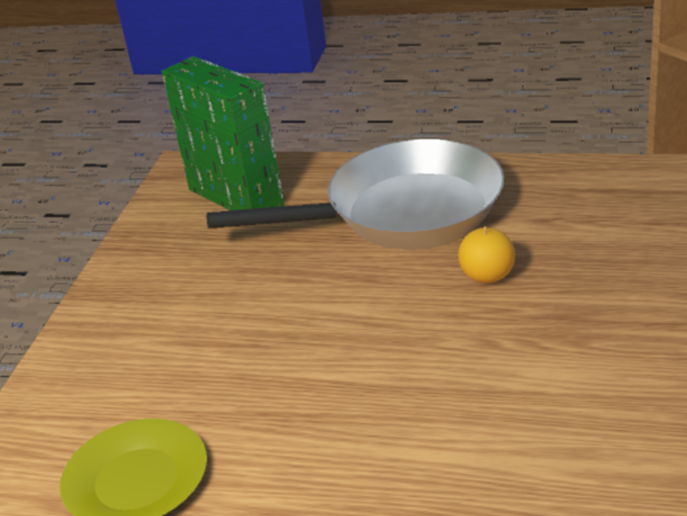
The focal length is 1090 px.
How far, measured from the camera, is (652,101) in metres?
2.196

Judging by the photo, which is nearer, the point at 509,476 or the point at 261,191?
the point at 509,476

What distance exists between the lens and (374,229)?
139.9 cm

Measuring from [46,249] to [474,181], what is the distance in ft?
5.501

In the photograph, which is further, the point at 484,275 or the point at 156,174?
the point at 156,174

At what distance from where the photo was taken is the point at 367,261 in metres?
1.417

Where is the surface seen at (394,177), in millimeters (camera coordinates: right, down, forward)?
(74, -117, 1574)

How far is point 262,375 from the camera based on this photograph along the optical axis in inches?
49.42

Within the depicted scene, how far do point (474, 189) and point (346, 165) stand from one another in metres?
0.184

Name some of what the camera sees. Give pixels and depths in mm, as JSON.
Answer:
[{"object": "pan", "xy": [398, 195], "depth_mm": 1532}, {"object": "plate", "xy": [132, 473], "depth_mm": 1144}, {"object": "box", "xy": [224, 135], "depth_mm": 1468}]

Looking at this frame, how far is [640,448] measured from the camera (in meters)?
1.093

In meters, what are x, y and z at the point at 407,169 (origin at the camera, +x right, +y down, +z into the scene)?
(0.093, -0.128, 1.577)

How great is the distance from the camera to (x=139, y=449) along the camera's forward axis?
3.846 feet

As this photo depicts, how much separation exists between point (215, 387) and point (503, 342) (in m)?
0.335

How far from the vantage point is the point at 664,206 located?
1.441 meters

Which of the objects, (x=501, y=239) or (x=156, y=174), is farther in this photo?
(x=156, y=174)

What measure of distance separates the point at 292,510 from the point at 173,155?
0.787m

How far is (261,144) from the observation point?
147.8cm
